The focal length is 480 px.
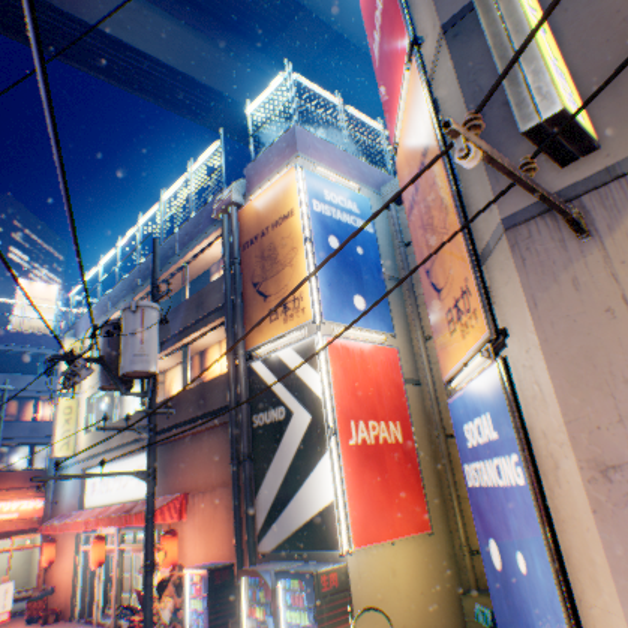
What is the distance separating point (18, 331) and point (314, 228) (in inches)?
1156

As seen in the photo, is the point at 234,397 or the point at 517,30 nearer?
the point at 517,30

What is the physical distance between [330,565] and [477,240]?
6.67 meters

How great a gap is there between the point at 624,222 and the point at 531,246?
2.74ft

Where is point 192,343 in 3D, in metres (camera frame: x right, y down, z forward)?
(-4.10, 0.96, 16.27)

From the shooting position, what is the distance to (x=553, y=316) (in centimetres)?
461

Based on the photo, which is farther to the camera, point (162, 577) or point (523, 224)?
point (162, 577)

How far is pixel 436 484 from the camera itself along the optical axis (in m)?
12.0

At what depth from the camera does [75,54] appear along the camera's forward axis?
2476cm

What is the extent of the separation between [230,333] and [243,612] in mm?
6360

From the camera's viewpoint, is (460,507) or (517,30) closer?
(517,30)

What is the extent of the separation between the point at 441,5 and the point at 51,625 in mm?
22741

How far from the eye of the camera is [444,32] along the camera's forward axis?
240 inches

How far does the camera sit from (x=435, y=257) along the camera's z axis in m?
7.23

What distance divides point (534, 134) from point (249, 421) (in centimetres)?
1000

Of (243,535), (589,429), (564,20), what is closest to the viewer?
(589,429)

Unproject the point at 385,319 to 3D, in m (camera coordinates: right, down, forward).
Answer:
(1.91, 0.12, 12.77)

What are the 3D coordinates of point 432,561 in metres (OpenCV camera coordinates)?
(2.62, 5.44, 11.03)

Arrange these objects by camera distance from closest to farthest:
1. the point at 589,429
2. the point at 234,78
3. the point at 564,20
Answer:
the point at 589,429, the point at 564,20, the point at 234,78

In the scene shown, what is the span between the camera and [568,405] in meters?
4.41

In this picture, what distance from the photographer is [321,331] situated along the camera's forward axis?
11.0m

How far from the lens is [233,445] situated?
12.2m

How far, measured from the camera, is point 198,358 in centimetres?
1694
